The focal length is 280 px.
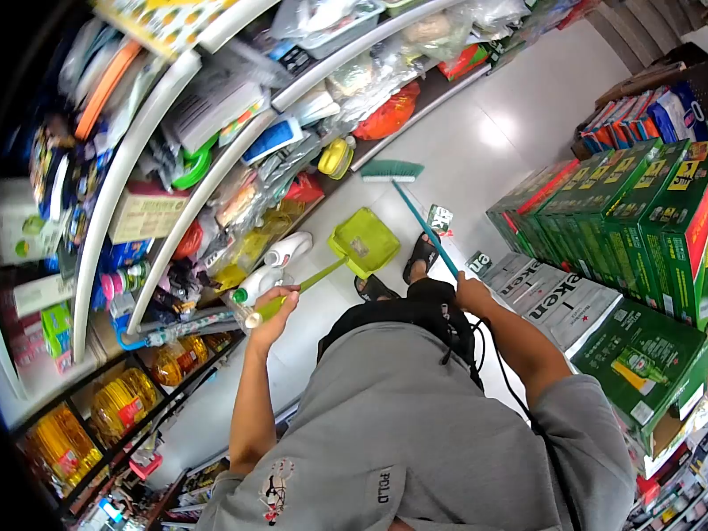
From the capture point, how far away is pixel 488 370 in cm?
44.8

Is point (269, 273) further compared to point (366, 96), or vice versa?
point (269, 273)

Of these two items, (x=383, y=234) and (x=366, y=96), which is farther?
(x=383, y=234)

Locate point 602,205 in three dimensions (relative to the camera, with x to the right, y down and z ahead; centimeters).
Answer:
(54.5, -13.8, 41.1)

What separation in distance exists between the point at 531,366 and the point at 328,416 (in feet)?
1.03

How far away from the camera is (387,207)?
1.27m

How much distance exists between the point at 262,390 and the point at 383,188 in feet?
3.41

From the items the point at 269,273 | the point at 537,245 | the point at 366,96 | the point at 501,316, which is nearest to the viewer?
the point at 501,316

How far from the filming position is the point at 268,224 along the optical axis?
3.470ft

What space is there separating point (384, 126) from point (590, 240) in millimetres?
819

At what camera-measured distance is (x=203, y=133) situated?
454mm

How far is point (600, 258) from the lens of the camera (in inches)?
20.21

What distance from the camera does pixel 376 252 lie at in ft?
4.18

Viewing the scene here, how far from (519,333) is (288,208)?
97.4 cm

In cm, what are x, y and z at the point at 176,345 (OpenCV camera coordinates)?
(-64.9, 28.2, 80.6)

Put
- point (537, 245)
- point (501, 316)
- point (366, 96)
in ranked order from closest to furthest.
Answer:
point (501, 316) → point (366, 96) → point (537, 245)

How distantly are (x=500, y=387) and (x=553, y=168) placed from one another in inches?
41.00

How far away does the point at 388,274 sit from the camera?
1.31 metres

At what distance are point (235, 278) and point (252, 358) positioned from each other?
86.7cm

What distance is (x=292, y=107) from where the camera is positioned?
618 millimetres

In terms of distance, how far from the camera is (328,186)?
1201 mm

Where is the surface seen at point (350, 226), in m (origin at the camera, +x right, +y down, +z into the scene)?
(-0.019, -0.179, 1.272)
